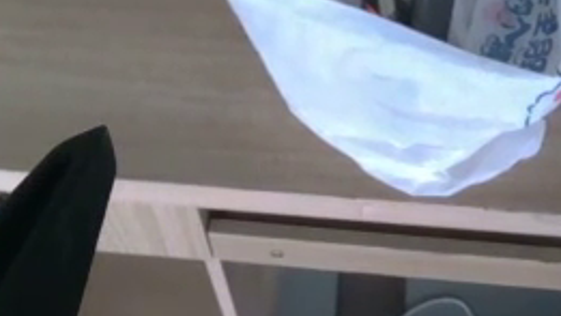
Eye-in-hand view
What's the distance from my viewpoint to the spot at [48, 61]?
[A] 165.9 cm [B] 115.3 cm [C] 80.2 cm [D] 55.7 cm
D
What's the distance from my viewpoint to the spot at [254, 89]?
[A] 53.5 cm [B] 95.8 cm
A
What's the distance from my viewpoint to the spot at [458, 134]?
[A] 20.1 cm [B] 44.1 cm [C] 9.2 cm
B
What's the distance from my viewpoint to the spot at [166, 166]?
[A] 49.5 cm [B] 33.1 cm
A
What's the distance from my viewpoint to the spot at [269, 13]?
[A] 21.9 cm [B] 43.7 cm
B
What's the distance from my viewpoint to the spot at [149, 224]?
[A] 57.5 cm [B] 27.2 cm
A
